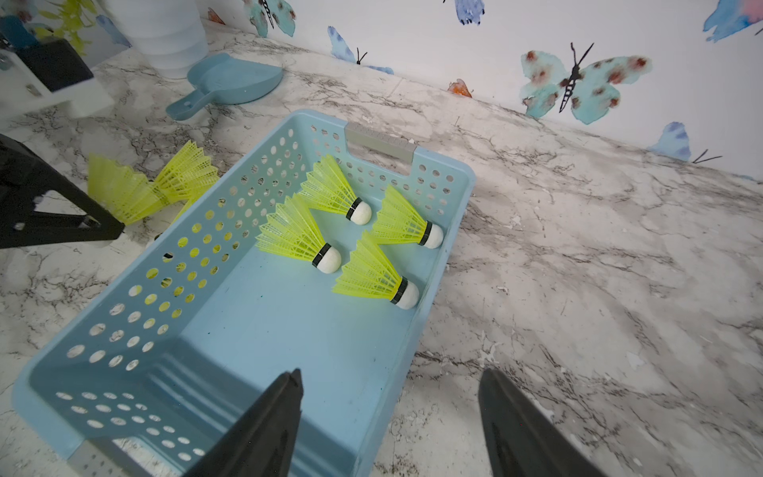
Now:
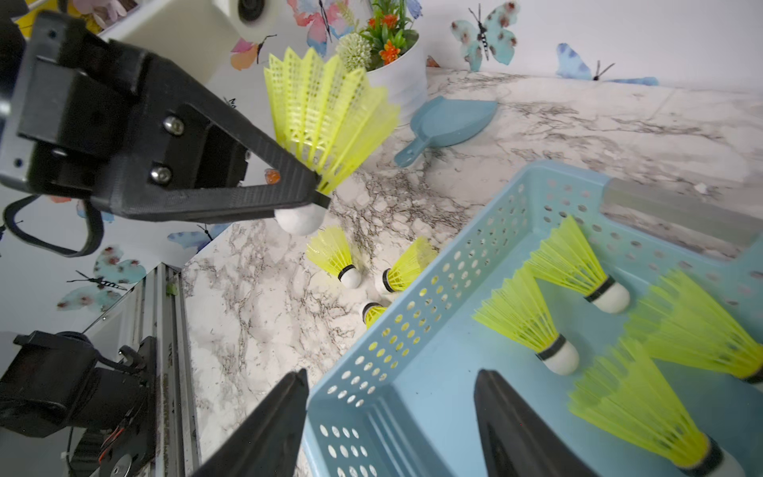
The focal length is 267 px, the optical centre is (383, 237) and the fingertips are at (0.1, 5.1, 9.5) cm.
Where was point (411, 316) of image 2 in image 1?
[187, 255]
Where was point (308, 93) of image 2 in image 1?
out of view
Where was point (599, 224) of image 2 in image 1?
[349, 161]
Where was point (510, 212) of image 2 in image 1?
[285, 154]
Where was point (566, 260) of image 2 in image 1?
[327, 188]
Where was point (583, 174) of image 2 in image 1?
[331, 119]
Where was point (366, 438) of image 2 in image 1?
[151, 401]
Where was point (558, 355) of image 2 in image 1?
[325, 256]
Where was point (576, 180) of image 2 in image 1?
[327, 125]
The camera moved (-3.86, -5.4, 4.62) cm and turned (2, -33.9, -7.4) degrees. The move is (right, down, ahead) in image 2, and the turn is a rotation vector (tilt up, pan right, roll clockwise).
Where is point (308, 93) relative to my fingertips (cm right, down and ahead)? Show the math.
In image 1: out of view, so can't triangulate
Depth by eye ≈ 12.6 cm
Right of the camera ≈ -3.5 cm
Down from the camera ≈ -6.3 cm
Offset = (right, down, depth) - fingertips = (-3.5, -6.3, 12.6) - (0.1, 5.1, 9.5) = (-3.6, -11.4, 3.1) cm
Would the fingertips close on that exact spot? no
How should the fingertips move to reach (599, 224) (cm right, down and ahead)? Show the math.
In image 1: (349, 161)
Lens distortion: small
Without the rotation = (349, 161) rotated by (-2, 33.9, 7.4) degrees = (527, 170)
Shift in x = 527 - 599 = -72 px
Pixels from centre = 527 - 383 = 144 px
Depth = (focal length × move right - pixels from centre × move ahead) / shift = (267 × (-3.86) - 144 × 4.62) / (-72) = (-1030.62 - 665.28) / (-72) = -1695.9 / (-72) = 23.6 cm
Right of the camera = (x - centre x) × depth / focal length = (599 - 383) × 23.6 / 267 = 19.1 cm
Down from the camera = (y - centre y) × depth / focal length = (224 - 237) × 23.6 / 267 = -1.1 cm
Offset = (right, down, depth) - fingertips = (19.1, -1.1, 23.6) - (0.1, 5.1, 9.5) = (19.0, -6.2, 14.1) cm
Would the fingertips close on that exact spot? no
